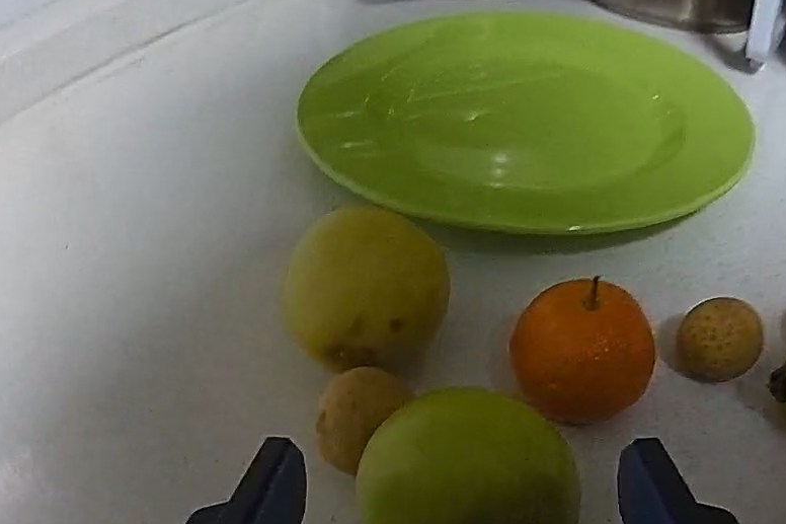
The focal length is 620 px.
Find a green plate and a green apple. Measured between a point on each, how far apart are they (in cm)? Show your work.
Green plate: pixel (470, 120), depth ≈ 29.5 cm
Green apple: pixel (465, 480), depth ≈ 11.8 cm
Offset across the image ≈ 11.9 cm
Depth offset = 29.5 - 11.8 = 17.7 cm
Distance = sqrt(offset across the image^2 + depth offset^2) = sqrt(11.9^2 + 17.7^2) = 21.3 cm
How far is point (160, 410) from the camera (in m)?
0.181
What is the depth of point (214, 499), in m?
0.160
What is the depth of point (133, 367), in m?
0.194
